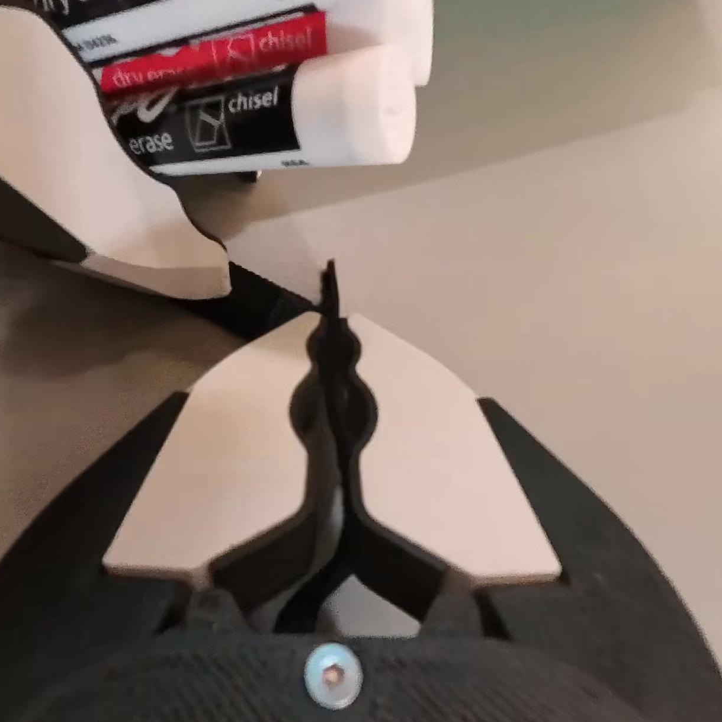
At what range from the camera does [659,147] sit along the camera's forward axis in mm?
222

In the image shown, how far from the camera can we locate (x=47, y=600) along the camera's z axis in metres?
0.059

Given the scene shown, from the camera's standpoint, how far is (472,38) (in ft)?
0.664

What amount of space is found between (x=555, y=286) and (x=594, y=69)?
0.114 m

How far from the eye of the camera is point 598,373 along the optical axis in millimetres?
185

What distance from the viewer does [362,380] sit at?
102mm

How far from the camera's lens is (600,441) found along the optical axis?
17.9 centimetres

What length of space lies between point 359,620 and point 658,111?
0.252 metres

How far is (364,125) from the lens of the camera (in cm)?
7.7

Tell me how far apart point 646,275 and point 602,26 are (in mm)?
126

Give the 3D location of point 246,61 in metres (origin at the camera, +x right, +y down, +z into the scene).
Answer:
(-0.021, -0.055, 0.084)

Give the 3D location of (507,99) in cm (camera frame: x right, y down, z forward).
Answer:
(6.1, -11.1, 20.1)

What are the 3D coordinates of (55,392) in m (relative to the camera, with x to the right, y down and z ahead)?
(-0.085, 0.009, 0.128)

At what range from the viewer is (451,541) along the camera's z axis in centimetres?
7.1

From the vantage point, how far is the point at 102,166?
88 millimetres
